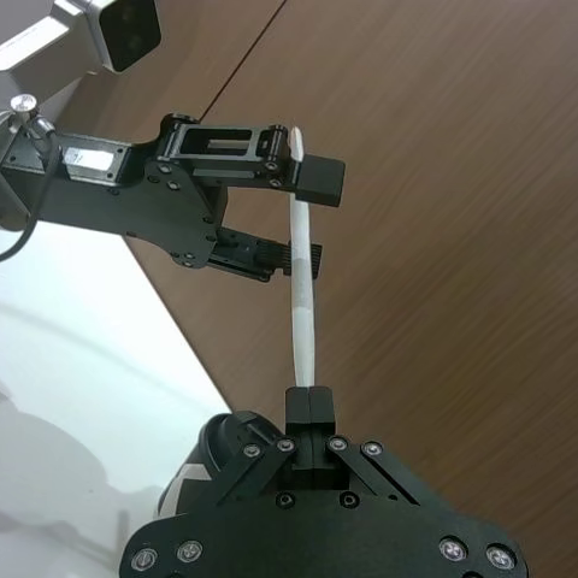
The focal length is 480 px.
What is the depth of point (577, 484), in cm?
38.5
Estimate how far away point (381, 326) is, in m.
0.50
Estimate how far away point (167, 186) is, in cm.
19.7
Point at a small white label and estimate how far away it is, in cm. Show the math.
Pixel: (81, 157)
Edge pixels: (64, 157), (112, 161)
Apparent size = √((112 - 64)² + (161 - 157)²) = 48 px
Real size ≈ 2.2 cm
Depth = focal length × real size / apparent size = 480 × 2.2 / 48 = 22.0 cm
